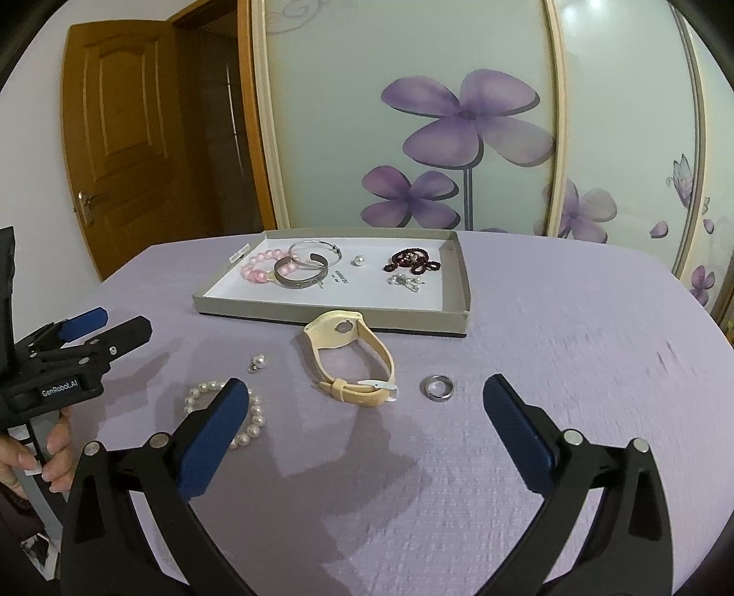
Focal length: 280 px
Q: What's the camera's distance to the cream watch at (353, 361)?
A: 8.9 in
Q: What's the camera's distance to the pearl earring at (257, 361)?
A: 8.7 in
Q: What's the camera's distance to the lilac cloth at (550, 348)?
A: 8.3 in
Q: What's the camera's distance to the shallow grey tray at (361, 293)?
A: 12.1 in
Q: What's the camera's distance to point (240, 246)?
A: 18.1 in
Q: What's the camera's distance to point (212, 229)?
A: 71.1 in
